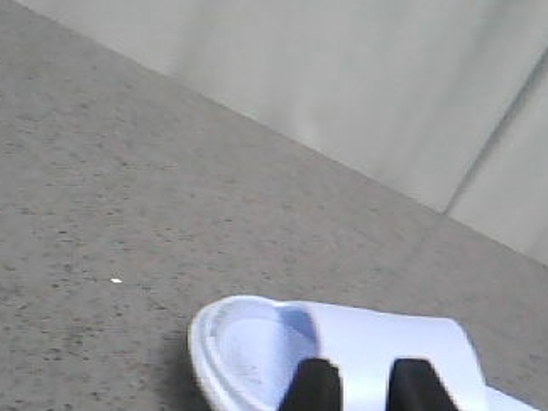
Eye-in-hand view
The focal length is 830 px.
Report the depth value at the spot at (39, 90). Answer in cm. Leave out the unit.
52.4
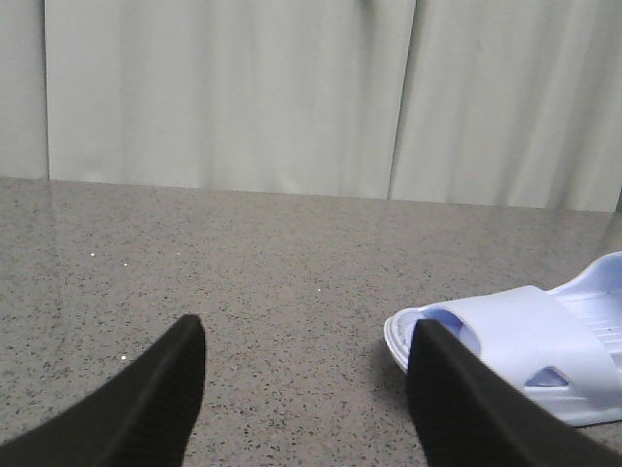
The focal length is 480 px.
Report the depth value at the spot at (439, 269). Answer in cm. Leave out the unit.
49.4
